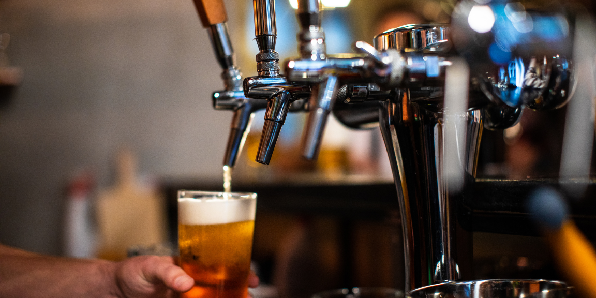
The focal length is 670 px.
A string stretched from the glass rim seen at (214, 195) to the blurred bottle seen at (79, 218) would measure 5 feet.
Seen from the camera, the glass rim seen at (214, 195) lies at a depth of 2 feet.
